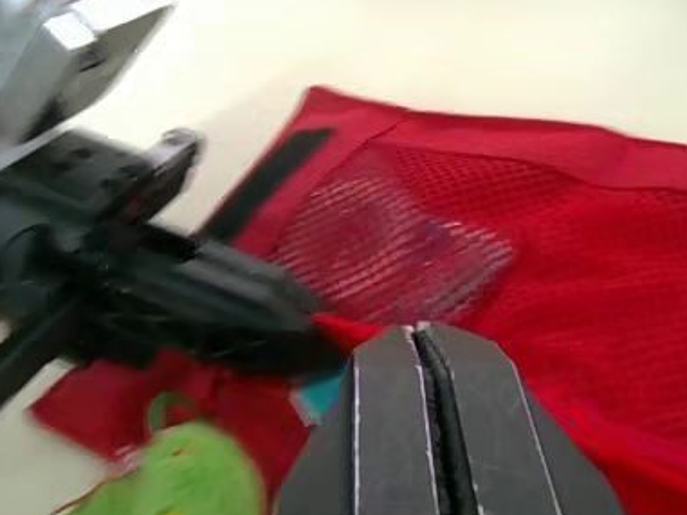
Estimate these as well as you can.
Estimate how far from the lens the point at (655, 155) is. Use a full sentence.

The camera is separated from the point at (655, 155) by 24.7 cm.

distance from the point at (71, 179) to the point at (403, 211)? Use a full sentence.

The distance of the point at (71, 179) from the point at (403, 211) is about 10.7 cm.

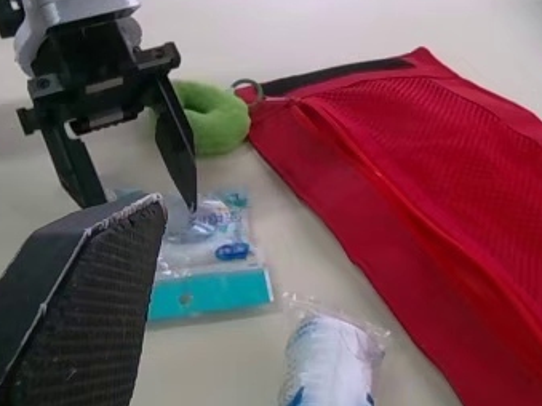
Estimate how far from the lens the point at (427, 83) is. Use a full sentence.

The camera is separated from the point at (427, 83) by 43.5 cm.

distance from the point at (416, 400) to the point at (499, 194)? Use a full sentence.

The distance of the point at (416, 400) from the point at (499, 194) is about 13.7 cm.

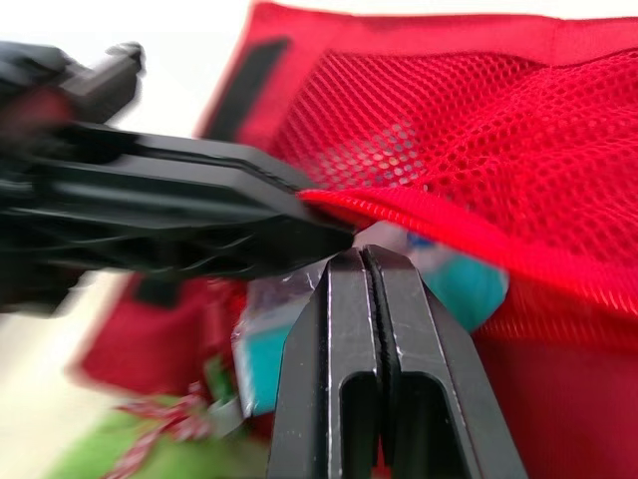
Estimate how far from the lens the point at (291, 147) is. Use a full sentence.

The camera is separated from the point at (291, 147) by 15.9 cm.

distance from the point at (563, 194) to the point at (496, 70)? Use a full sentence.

The distance of the point at (563, 194) from the point at (496, 70) is about 6.4 cm.

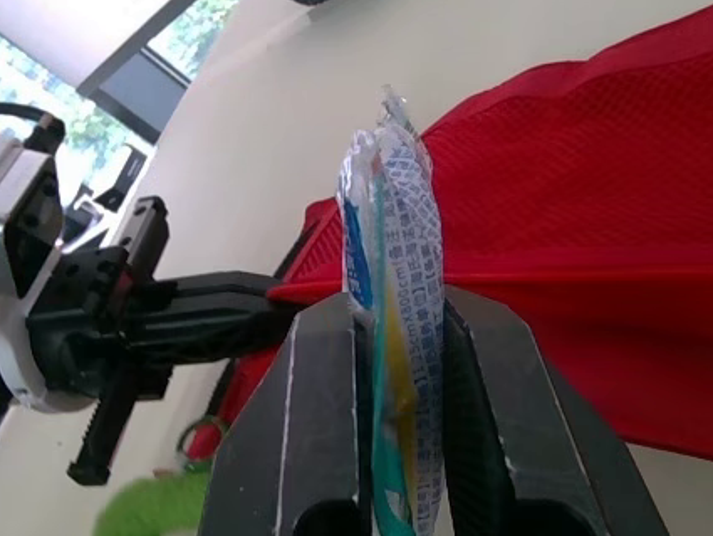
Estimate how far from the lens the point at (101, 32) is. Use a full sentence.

The camera is separated from the point at (101, 32) by 118.3 cm.

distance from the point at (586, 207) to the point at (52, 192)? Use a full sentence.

The distance of the point at (586, 207) from the point at (52, 192) is about 19.0 cm.

